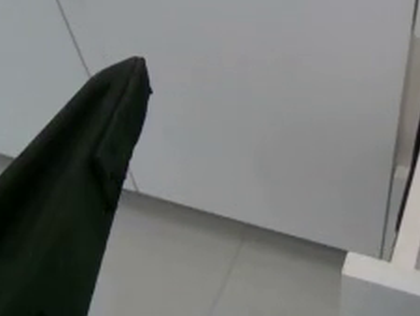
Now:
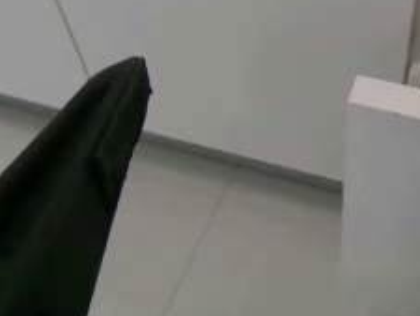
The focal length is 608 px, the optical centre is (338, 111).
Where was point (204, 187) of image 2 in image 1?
[220, 245]
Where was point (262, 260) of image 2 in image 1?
[272, 311]
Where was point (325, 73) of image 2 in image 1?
[326, 172]
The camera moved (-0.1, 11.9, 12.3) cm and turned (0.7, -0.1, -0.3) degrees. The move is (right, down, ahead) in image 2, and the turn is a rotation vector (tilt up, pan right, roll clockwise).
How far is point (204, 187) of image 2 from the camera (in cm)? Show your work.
Match in image 1: (220, 245)
Lens distortion: small
Without the rotation = (220, 245) rotated by (-0.7, 0.1, 0.3) degrees = (220, 252)
Shift in y = 252 - 187 = 65 px
Pixels from centre = 252 - 111 = 141 px
Depth = (focal length * move down - pixels from centre * move ahead) / shift = (608 * 11.9 - 141 * 12.3) / 65 = (7235.2 - 1734.3) / 65 = 5500.9 / 65 = 84.6 cm
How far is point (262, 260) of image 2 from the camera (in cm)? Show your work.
Match in image 1: (272, 311)
Lens distortion: small
Without the rotation = (272, 311) rotated by (-0.7, 0.1, 0.3) degrees = (272, 319)
Shift in y = 319 - 260 = 59 px
Pixels from centre = 319 - 111 = 208 px
Depth = (focal length * move down - pixels from centre * move ahead) / shift = (608 * 11.9 - 208 * 12.3) / 59 = (7235.2 - 2558.4) / 59 = 4676.8 / 59 = 79.3 cm
